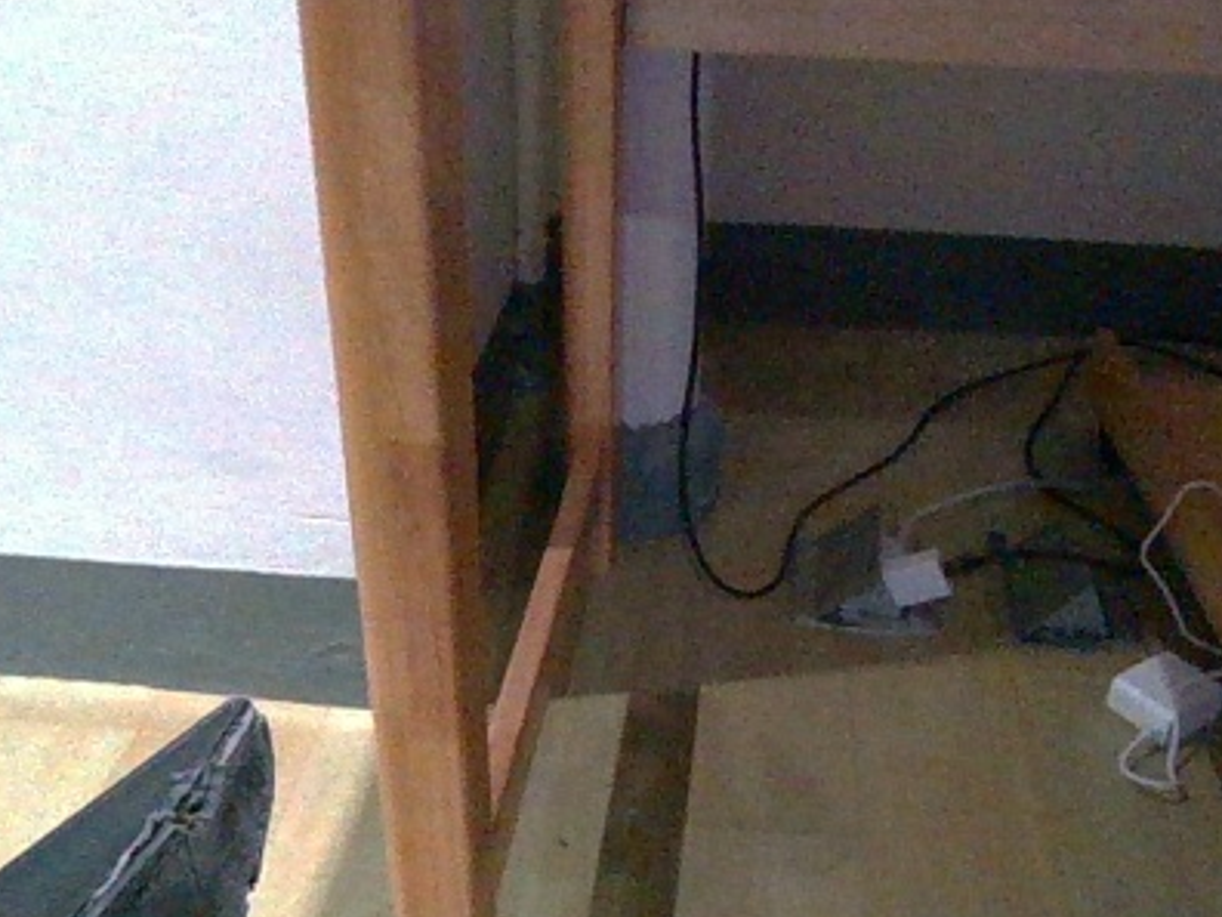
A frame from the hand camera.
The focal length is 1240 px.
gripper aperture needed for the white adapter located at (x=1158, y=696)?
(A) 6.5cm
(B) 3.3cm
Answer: (A) 6.5cm
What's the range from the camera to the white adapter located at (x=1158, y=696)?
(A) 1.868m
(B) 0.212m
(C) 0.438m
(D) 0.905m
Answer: (D) 0.905m
